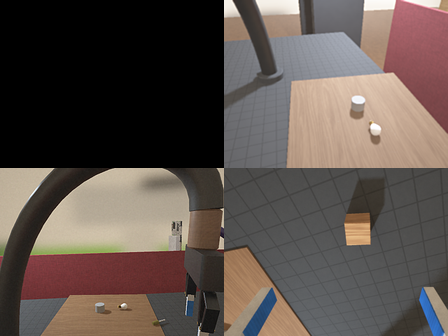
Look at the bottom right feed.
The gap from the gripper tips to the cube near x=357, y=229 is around 99 millimetres.
